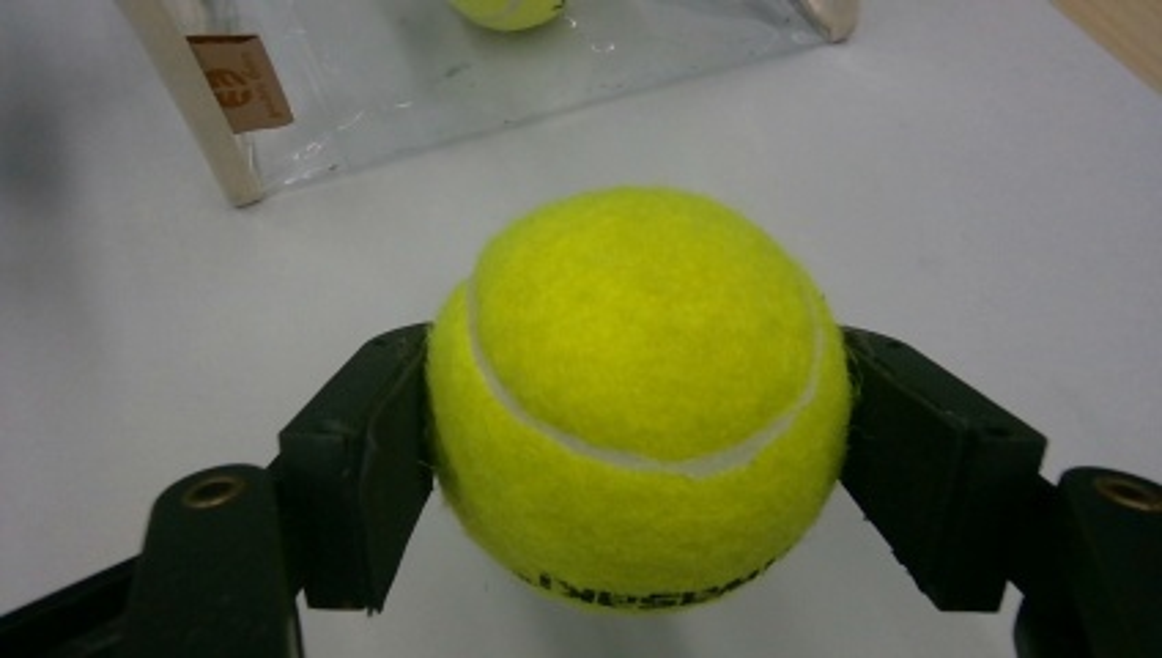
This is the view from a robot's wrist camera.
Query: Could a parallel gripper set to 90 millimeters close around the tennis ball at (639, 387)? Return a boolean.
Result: True
